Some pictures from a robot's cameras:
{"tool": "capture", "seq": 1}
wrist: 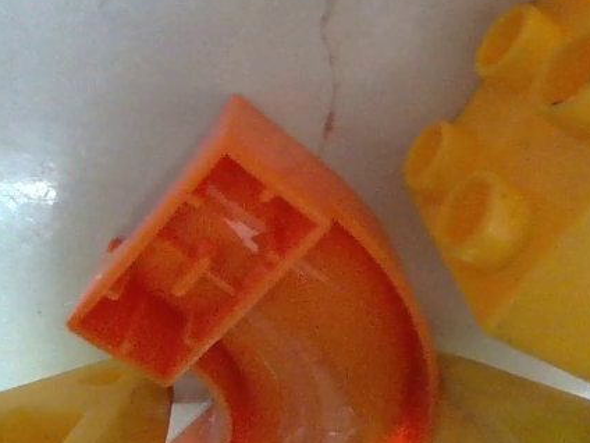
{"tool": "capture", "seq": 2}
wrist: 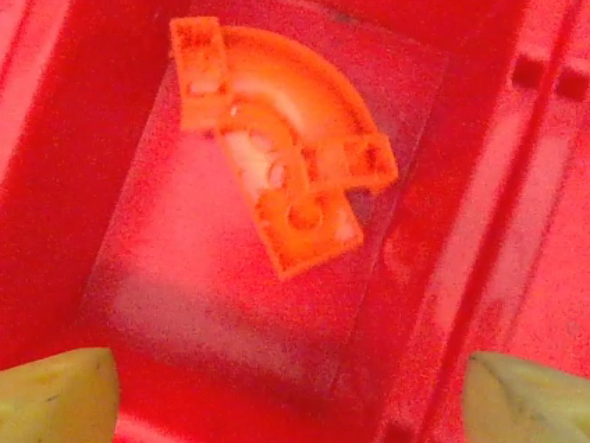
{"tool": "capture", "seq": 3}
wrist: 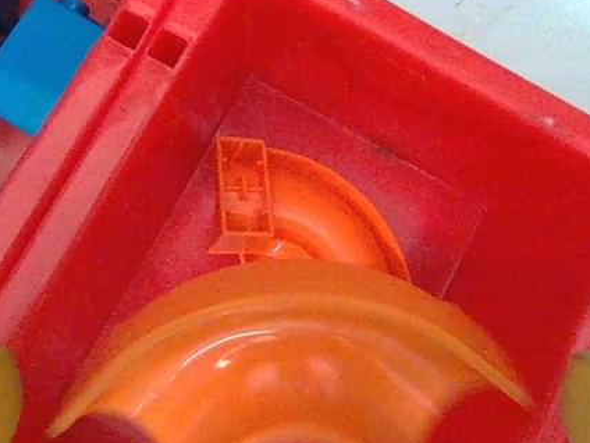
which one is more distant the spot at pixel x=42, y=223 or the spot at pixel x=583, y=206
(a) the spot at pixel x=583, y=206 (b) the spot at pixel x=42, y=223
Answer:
a
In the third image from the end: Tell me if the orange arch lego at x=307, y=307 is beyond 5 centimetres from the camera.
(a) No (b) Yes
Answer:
b
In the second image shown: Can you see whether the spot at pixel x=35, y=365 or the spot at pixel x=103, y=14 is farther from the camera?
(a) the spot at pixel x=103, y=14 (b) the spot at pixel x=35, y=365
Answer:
a
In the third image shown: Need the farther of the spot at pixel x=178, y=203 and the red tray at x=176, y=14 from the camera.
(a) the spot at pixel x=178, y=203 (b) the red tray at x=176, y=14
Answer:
a
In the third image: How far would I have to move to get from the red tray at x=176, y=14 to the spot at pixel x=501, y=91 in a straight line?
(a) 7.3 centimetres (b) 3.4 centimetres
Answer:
a
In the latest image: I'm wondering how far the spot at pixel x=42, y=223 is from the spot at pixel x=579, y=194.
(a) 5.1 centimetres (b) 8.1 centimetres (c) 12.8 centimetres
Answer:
c
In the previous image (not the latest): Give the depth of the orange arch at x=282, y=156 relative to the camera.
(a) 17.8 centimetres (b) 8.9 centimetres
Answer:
a
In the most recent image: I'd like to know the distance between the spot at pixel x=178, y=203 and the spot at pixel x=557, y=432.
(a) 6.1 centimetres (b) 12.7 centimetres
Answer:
b
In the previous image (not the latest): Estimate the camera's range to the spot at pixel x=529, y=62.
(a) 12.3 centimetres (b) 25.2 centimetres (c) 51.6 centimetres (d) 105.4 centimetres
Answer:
a
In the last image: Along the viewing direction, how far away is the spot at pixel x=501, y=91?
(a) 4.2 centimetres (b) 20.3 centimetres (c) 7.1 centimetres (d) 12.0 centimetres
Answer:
d
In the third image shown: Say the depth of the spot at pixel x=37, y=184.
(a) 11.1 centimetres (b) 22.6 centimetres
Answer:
a
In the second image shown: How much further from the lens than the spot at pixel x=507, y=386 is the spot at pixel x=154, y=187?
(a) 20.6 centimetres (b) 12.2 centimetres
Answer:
b
